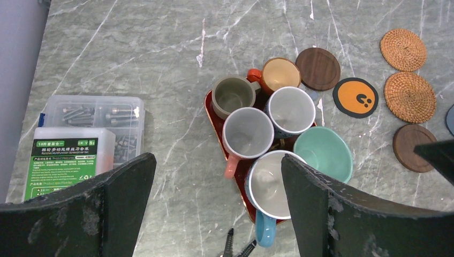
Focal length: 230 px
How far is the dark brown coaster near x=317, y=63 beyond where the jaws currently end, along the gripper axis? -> approx. 0.297 m
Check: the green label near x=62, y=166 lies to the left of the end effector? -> yes
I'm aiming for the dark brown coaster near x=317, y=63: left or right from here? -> right
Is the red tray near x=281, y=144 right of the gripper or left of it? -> right
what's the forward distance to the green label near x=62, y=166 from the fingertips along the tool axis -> approx. 0.057 m
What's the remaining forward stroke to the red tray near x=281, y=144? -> approx. 0.151 m
